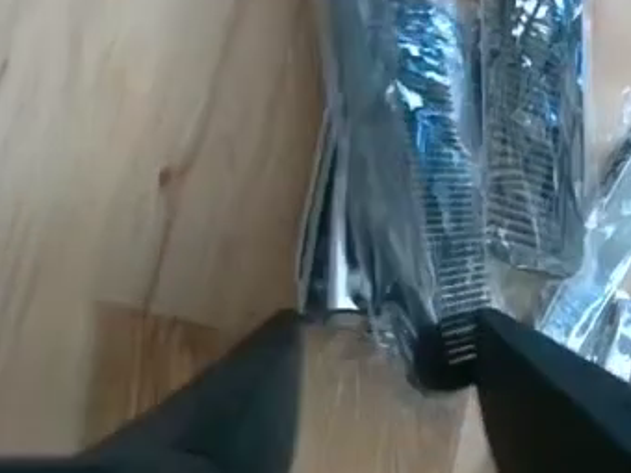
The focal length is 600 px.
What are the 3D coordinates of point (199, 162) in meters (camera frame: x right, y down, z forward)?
(-0.021, -0.014, 0.111)

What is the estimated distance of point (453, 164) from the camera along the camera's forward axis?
0.11 metres

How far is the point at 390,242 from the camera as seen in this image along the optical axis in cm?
10.3

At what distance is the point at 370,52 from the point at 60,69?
2.10 inches

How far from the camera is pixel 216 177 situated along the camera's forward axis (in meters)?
0.11

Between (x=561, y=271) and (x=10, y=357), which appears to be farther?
(x=561, y=271)

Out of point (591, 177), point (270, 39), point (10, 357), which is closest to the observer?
point (10, 357)

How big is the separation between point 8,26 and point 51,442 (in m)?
0.07

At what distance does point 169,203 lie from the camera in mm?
108

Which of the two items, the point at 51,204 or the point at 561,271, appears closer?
the point at 51,204

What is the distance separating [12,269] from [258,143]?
0.157 ft

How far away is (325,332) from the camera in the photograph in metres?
0.12

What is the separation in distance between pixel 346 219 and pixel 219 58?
1.56 inches

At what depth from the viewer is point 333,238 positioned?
0.10 metres

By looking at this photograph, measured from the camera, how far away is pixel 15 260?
97 mm

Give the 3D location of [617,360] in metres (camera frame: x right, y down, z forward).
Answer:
(0.077, 0.032, 0.151)

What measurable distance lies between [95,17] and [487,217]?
8.3 cm

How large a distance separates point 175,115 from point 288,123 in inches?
0.88

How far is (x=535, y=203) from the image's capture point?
0.13 m

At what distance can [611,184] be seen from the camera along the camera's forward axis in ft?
0.49

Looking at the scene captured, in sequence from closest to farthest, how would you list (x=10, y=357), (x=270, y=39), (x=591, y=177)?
(x=10, y=357), (x=270, y=39), (x=591, y=177)

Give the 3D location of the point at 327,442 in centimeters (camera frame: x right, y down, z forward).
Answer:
(0.3, 4.1, 12.1)

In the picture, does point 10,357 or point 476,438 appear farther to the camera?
point 476,438
